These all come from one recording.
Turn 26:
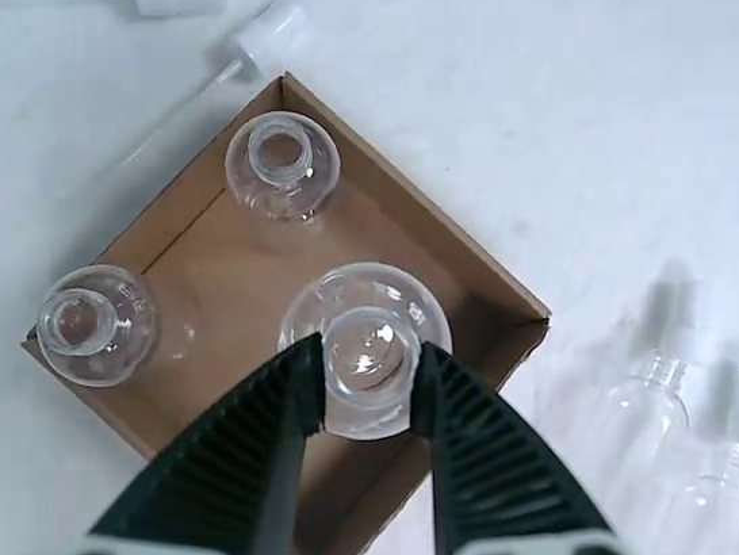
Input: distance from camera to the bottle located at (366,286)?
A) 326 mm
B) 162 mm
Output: B
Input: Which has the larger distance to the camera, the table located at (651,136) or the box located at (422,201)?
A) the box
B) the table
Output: B
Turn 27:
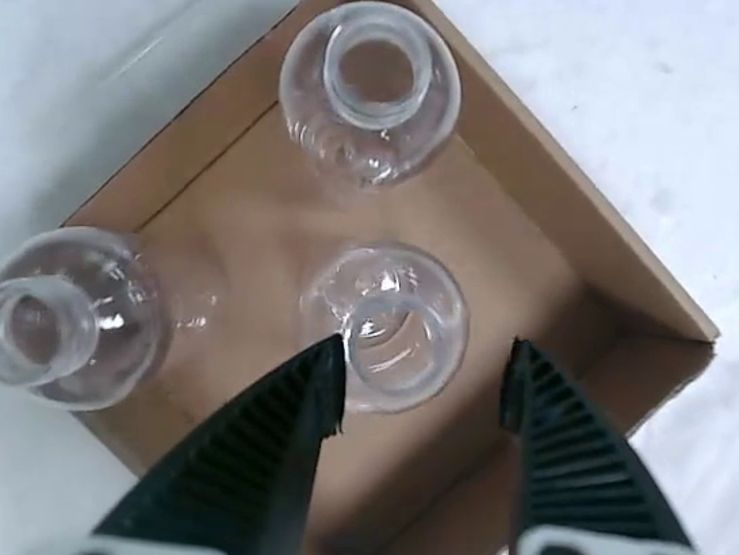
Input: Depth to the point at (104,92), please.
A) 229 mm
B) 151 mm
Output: A
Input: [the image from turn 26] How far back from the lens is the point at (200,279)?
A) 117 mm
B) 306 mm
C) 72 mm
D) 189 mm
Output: B
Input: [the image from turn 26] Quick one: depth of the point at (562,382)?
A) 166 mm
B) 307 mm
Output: B
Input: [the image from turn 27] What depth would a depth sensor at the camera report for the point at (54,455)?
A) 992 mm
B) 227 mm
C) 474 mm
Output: B
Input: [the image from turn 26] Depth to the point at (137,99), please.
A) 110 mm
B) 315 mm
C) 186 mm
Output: B
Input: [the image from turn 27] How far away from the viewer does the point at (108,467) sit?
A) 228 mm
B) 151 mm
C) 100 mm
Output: A
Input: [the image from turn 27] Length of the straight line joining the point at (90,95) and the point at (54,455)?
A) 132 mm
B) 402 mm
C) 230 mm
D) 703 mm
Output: A
